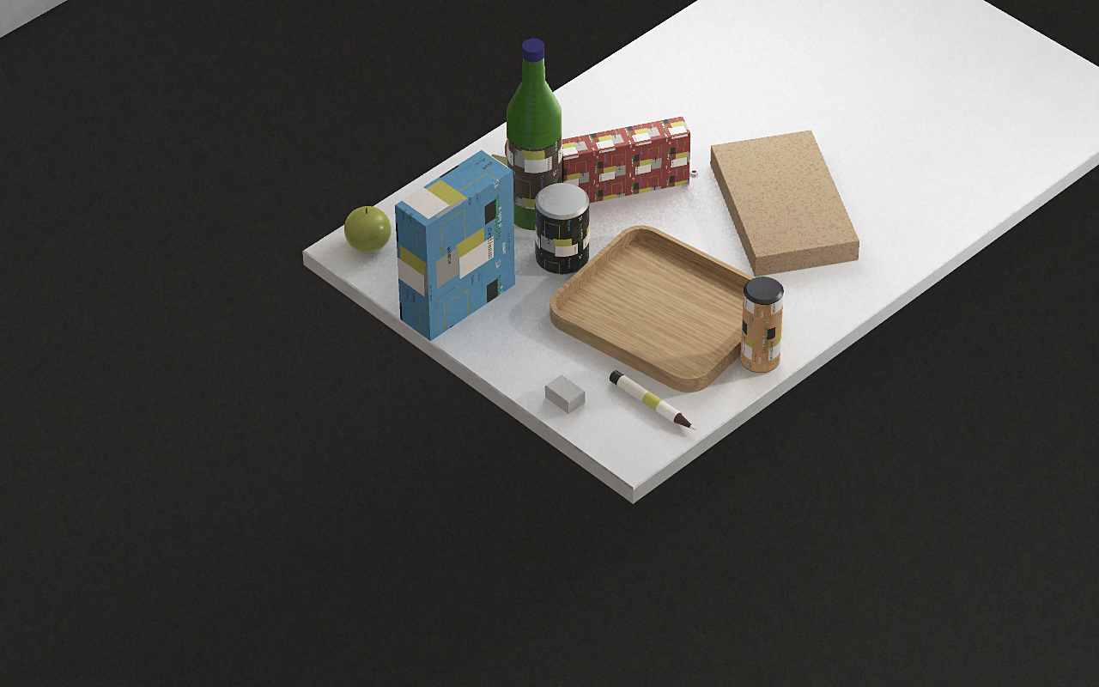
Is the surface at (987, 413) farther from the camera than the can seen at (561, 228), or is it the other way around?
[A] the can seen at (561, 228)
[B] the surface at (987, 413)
[B] the surface at (987, 413)

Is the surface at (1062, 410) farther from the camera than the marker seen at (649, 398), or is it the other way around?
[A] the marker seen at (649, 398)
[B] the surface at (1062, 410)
[B] the surface at (1062, 410)

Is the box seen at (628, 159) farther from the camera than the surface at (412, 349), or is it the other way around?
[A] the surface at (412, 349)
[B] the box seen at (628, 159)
[A] the surface at (412, 349)

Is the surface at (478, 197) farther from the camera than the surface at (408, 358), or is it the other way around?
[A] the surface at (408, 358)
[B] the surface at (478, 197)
[A] the surface at (408, 358)

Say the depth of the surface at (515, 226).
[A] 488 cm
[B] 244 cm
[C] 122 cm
[A] 488 cm

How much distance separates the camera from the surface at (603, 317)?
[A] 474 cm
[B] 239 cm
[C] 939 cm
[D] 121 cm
[A] 474 cm

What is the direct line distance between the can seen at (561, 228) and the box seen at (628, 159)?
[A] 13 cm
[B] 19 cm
[B] 19 cm

